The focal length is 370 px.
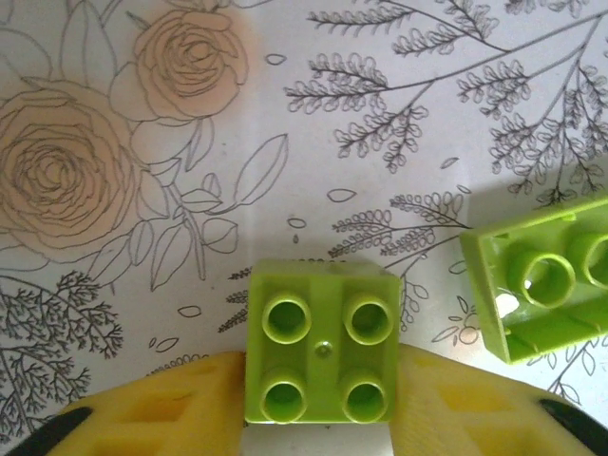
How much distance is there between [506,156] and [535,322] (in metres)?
0.04

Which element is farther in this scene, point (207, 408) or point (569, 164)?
point (569, 164)

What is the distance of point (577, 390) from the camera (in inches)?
4.01

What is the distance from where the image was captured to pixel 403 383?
0.07 m

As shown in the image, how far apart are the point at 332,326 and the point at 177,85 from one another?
0.219 ft

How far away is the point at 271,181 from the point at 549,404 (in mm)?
71

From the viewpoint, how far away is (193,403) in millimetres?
66

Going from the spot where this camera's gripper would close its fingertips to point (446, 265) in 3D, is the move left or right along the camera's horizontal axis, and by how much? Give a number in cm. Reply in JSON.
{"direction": "right", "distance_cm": 3.5}

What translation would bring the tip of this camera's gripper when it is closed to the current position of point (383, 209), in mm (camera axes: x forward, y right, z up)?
(1, 18, 39)

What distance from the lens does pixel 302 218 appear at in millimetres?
93

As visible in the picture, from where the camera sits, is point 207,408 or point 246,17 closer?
point 207,408

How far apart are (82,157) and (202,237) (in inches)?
1.35

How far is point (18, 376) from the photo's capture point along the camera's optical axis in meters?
0.09

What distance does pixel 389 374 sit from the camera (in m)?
0.08

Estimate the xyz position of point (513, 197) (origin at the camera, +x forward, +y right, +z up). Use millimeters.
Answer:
(97, 54, 8)

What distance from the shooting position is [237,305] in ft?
0.31

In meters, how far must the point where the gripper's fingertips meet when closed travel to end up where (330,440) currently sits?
0.02

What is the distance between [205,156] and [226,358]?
0.158ft

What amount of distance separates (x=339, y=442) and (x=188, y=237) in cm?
6.7

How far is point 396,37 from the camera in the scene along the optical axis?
92 millimetres

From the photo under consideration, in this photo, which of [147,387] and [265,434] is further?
[265,434]

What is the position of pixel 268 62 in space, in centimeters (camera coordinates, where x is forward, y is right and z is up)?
(9.0, -0.9, 4.1)

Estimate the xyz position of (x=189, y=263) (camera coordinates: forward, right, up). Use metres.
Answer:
(0.092, -0.029, -0.009)

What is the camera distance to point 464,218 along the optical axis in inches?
3.79

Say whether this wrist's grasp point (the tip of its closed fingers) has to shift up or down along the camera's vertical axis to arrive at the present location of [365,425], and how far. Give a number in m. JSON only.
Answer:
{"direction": "down", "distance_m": 0.018}
